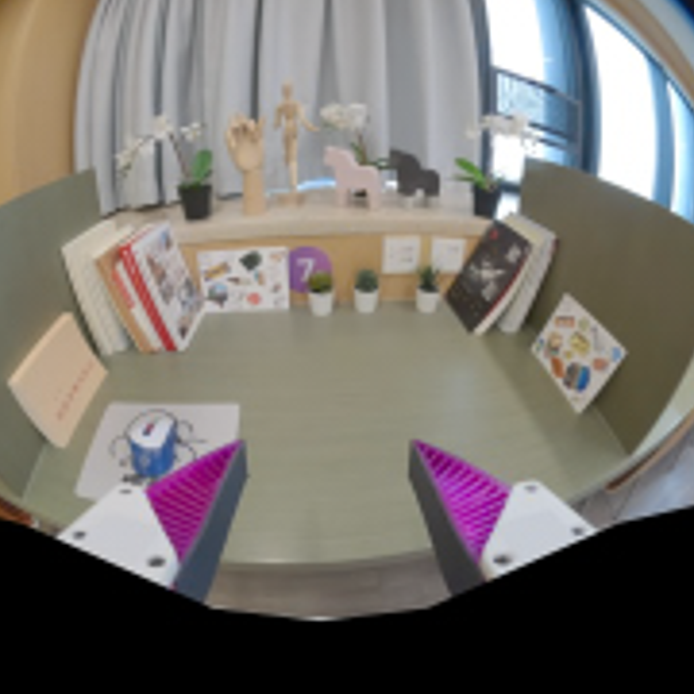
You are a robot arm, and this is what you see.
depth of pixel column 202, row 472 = 0.120 m.
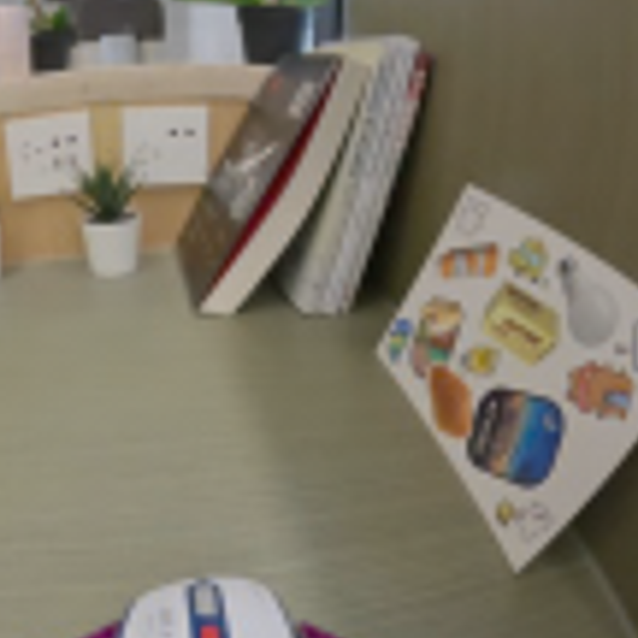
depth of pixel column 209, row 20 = 0.757 m.
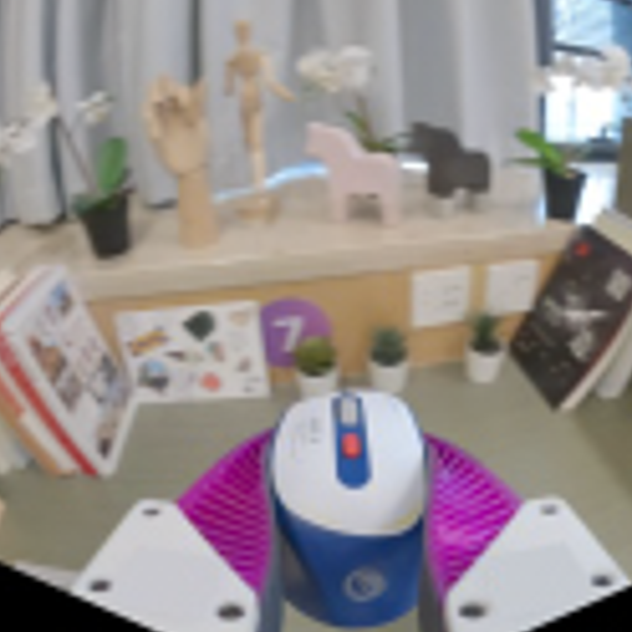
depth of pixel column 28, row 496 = 0.470 m.
